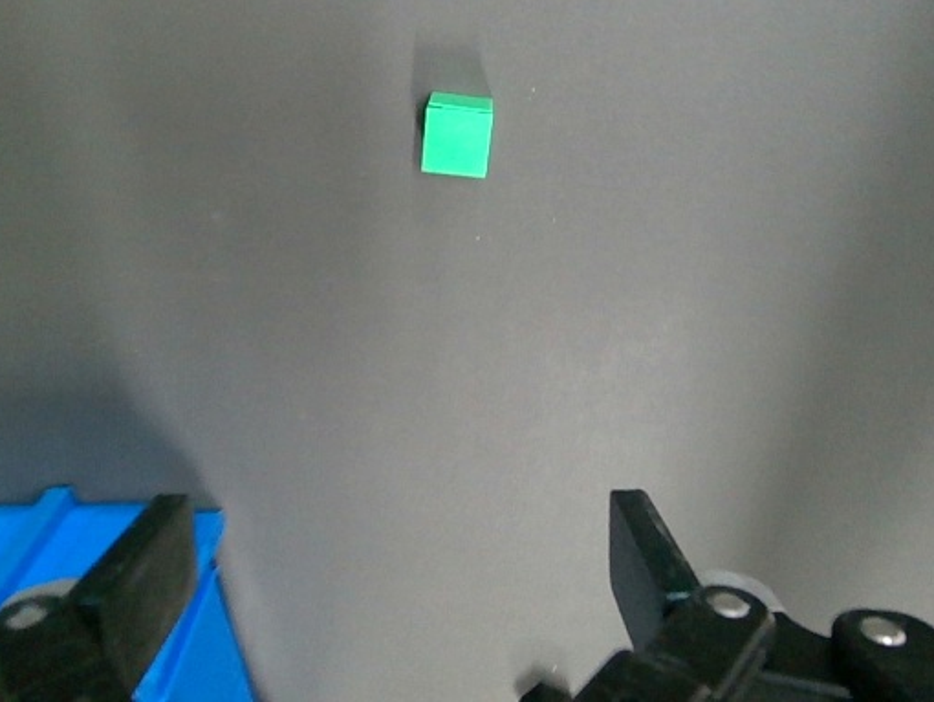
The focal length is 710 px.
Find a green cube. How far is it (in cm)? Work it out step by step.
Location: (456, 132)
Edge pixels: (453, 175), (461, 95)
Apparent size = √((461 − 453)² + (175 − 95)²) = 80 px
Real size ≈ 4.5 cm
Distance = focal length × real size / apparent size = 710 × 4.5 / 80 = 39.9 cm
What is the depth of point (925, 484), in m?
0.507
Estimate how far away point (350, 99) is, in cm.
40.6
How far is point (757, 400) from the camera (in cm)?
48.2
